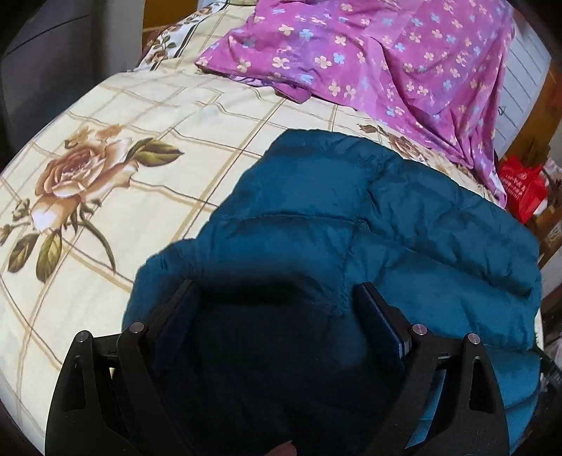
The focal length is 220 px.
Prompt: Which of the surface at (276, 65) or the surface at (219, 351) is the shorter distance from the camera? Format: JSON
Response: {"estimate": "surface at (219, 351)"}

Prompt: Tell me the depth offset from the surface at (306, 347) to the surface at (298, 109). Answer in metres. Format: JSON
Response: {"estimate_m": 0.28}

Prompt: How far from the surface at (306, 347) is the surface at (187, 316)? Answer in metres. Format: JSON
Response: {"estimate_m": 0.06}

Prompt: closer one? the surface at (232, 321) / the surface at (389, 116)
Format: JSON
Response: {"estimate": "surface at (232, 321)"}

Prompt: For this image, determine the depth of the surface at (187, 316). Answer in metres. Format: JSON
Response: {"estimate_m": 0.09}

